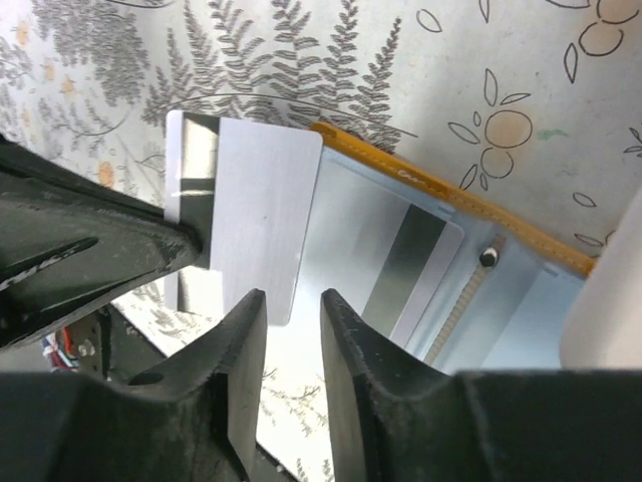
<question>What distance is the point at (79, 416) from the camera at in mm?</question>
<answer>31 mm</answer>
<question>What distance is the point at (400, 171) from the camera at in mm?</question>
<answer>151 mm</answer>
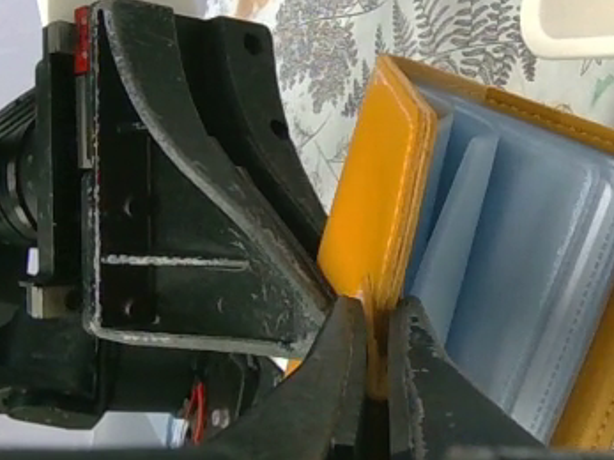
<question>What distance is the point at (384, 76) from the camera at in mm?</question>
<answer>163 mm</answer>
<question>What distance is the point at (391, 69) from the camera at in mm?</question>
<answer>163 mm</answer>
